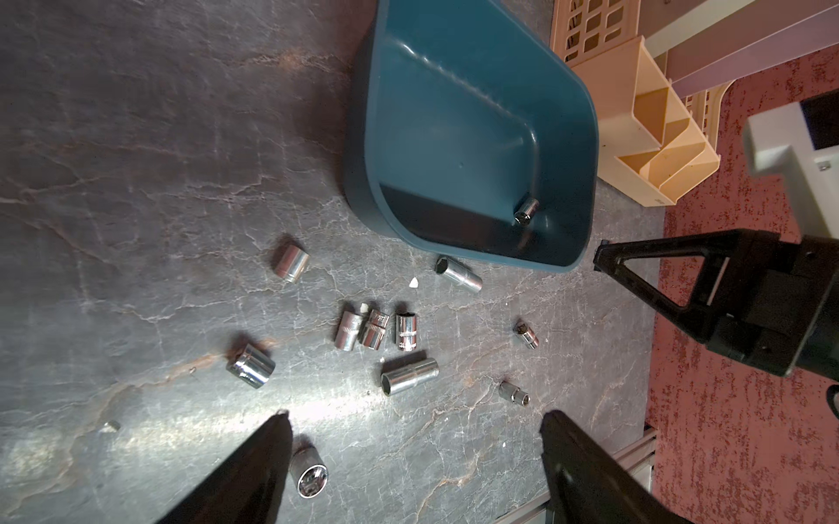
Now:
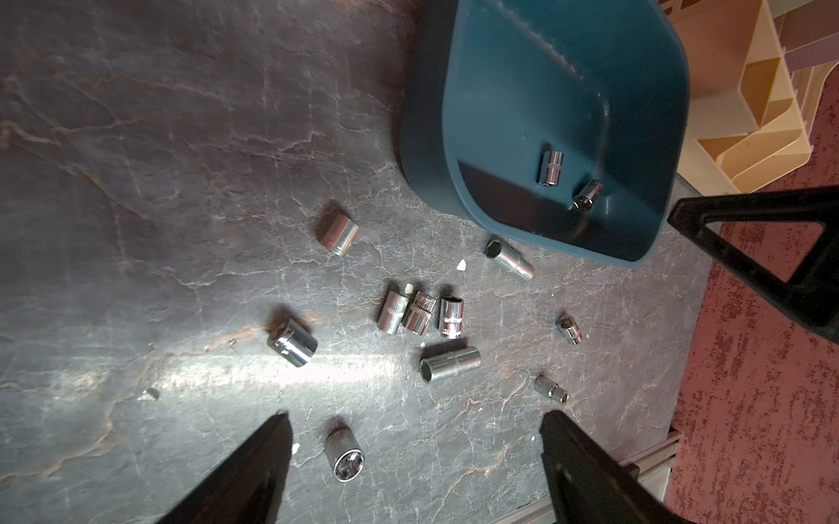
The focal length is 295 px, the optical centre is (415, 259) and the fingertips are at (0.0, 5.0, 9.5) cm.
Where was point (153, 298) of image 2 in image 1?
[114, 334]
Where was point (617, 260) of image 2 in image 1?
[559, 268]
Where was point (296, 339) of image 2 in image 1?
[254, 363]
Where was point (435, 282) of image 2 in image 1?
[389, 300]
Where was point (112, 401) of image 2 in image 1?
[74, 435]
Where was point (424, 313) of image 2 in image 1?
[378, 329]
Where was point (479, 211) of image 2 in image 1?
[410, 235]
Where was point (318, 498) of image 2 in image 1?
[286, 520]
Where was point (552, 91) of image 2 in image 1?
[483, 124]
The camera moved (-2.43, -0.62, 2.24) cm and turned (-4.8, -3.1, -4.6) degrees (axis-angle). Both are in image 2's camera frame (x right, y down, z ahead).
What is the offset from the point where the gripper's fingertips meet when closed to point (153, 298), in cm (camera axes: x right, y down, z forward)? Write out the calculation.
Match in image 1: (114, 334)
Lens distortion: small, but non-square pixels can throw off triangulation
Depth by eye ≈ 13.3 cm
Right of the camera ≈ -11.9 cm
Down from the camera ≈ 1.6 cm
From the fingertips = (right, down, depth) - fingertips = (-11.9, 1.6, 13.3) - (0.0, 5.0, 9.5) = (-11.9, -3.4, 3.8) cm
Between the fingers? no
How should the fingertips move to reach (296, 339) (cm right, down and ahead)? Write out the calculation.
Match in image 1: (254, 363)
Lens distortion: small
Corrected for the turn = (254, 363) rotated by (4.8, 3.1, 4.6) degrees = (271, 322)
Shift in x = 271 - 296 = -25 px
Pixels from centre = 271 - 415 = -144 px
Depth = (focal length × move right - pixels from centre × move ahead) / shift = (295 × (-2.43) - (-144) × 2.24) / (-25) = (-716.85 - (-322.56)) / (-25) = -394.29 / (-25) = 15.8 cm
Right of the camera ≈ -6.4 cm
Down from the camera ≈ 4.0 cm
From the fingertips = (right, down, depth) - fingertips = (-6.4, 4.0, 15.8) - (0.0, 5.0, 9.5) = (-6.4, -1.0, 6.3) cm
Between the fingers? no
